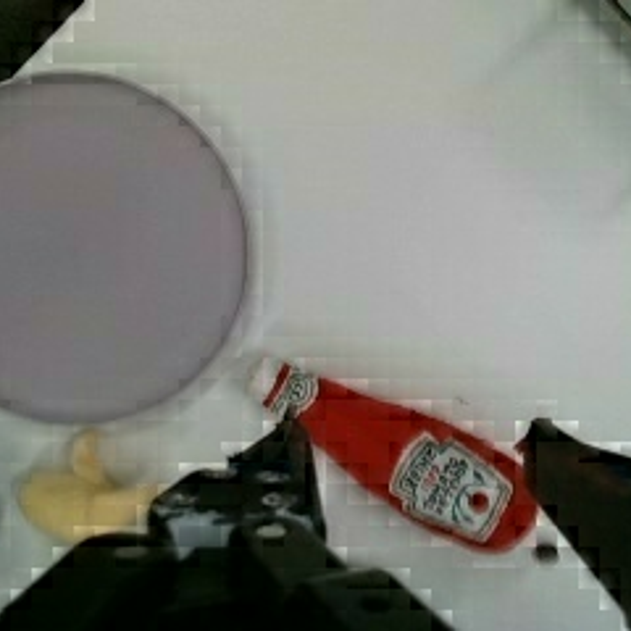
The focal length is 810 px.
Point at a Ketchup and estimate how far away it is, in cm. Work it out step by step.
Pixel: (440, 474)
Endpoints: (254, 384), (531, 522)
Apparent span = √((531 − 254)² + (522 − 384)²) = 309 px
True span ≈ 21.1 cm
Depth = focal length × true span / apparent span = 810 × 21.1 / 309 = 55.3 cm
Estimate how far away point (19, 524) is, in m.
0.583
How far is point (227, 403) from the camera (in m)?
0.591
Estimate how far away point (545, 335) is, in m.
0.599
